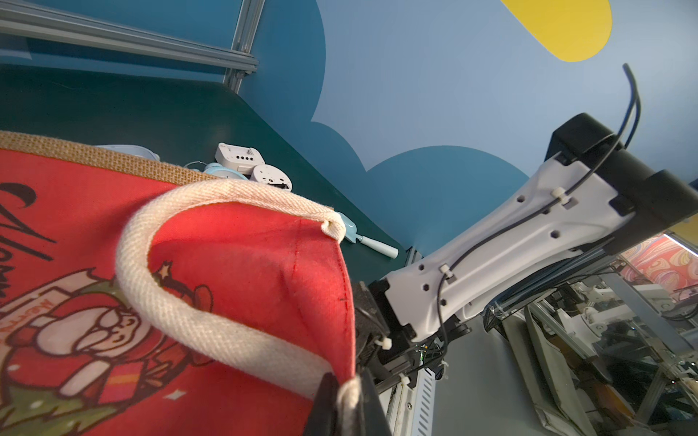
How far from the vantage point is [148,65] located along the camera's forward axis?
0.509 m

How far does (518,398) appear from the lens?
0.592m

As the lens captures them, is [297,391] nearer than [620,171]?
Yes

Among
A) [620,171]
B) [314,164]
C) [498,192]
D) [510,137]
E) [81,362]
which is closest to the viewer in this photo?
[81,362]

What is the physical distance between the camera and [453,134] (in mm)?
567

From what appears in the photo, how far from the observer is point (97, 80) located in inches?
16.96

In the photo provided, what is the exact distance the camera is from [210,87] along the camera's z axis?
2.034ft

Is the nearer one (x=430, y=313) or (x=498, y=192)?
(x=430, y=313)

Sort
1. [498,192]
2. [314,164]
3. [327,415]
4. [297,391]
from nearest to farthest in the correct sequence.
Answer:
[327,415] → [297,391] → [498,192] → [314,164]

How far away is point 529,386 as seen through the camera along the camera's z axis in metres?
0.606

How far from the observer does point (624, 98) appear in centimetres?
44.7

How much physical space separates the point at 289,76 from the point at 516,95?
53.5 cm

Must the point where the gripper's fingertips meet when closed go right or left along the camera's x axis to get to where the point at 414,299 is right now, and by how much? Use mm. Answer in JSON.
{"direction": "right", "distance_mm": 72}

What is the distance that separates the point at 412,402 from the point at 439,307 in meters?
0.254

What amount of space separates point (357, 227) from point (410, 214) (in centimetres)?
15.6

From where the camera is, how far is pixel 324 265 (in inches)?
5.31

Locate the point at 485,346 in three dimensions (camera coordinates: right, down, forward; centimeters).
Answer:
(37.3, 27.5, 64.4)

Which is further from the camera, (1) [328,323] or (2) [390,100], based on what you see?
(2) [390,100]

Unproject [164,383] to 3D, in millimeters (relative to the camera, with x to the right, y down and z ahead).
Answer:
(-99, 77, 135)

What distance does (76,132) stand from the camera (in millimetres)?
351

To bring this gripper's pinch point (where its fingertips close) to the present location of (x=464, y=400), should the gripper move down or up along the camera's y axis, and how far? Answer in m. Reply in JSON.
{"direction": "down", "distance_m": 0.254}

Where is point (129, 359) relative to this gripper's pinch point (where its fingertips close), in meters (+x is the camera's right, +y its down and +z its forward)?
(-0.122, 0.015, 0.043)

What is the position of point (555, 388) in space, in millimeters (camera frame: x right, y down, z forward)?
(529, 359, 608)

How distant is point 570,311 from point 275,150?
138.2 cm

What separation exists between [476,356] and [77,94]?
0.914m

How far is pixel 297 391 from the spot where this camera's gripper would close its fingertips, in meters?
0.022

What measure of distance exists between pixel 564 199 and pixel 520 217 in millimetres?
34
